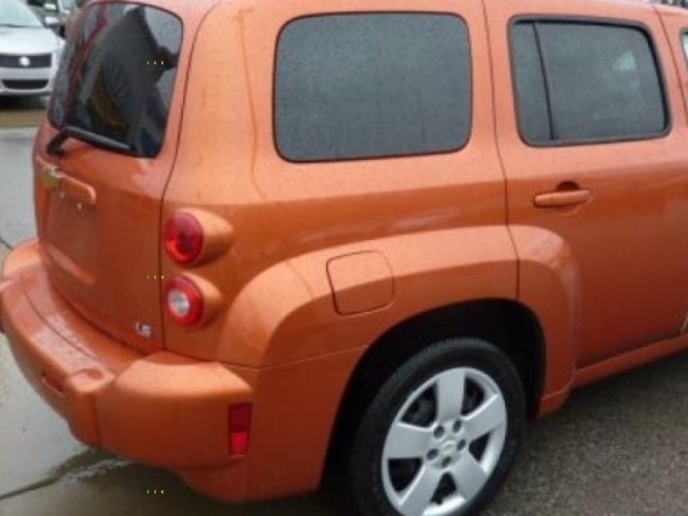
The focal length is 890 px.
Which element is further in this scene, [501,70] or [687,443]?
[687,443]

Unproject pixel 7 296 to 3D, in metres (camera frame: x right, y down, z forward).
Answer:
(-1.18, 0.13, 3.28)

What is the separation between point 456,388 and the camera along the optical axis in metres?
2.76

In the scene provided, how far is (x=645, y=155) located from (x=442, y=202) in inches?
39.0

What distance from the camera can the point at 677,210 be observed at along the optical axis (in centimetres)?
323

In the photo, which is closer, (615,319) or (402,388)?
(402,388)

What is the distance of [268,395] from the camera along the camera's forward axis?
7.93ft

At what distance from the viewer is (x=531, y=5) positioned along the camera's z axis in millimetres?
2956

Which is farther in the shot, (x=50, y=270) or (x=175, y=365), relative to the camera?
(x=50, y=270)

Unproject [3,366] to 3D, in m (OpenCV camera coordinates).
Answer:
(-1.53, 0.48, 4.22)

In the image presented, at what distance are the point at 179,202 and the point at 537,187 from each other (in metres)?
1.13

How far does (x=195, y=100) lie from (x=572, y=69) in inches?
54.0

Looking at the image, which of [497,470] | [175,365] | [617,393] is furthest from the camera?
[617,393]

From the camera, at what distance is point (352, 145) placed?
2.55 metres

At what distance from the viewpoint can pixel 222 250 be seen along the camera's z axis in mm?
2369

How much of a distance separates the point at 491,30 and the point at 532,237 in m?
0.69

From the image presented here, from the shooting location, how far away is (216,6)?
8.22 feet

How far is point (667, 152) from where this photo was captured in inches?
127

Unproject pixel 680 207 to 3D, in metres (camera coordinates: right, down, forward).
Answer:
(1.27, -0.19, 3.24)

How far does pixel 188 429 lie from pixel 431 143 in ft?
3.51

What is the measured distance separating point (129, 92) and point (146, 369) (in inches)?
33.2

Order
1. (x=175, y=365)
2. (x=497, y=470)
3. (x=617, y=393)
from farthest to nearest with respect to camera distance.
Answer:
(x=617, y=393) → (x=497, y=470) → (x=175, y=365)

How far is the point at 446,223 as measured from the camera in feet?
8.63
